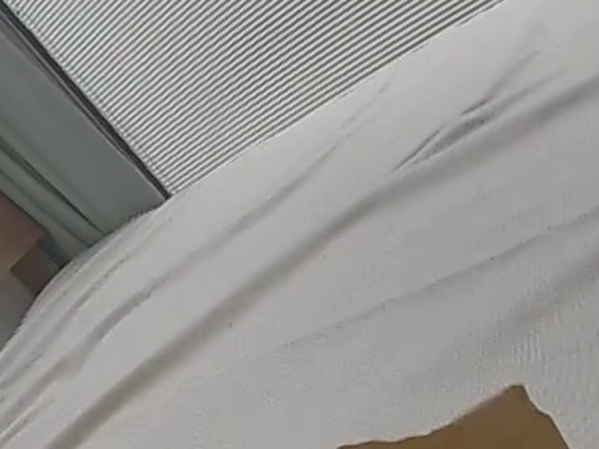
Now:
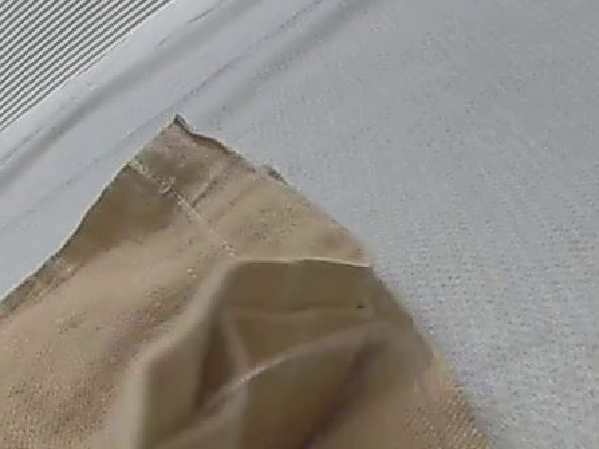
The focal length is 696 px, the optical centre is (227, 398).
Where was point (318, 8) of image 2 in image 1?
out of view
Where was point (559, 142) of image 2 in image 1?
out of view
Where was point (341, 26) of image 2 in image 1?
out of view
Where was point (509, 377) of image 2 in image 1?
out of view
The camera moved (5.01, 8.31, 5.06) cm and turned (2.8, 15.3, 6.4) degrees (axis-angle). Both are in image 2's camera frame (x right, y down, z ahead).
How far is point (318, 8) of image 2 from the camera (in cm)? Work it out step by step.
Match in image 1: out of view, so can't triangulate
Estimated depth: about 30.1 cm
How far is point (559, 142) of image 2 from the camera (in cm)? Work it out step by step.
Match in image 1: out of view, so can't triangulate
Estimated depth: about 12.4 cm
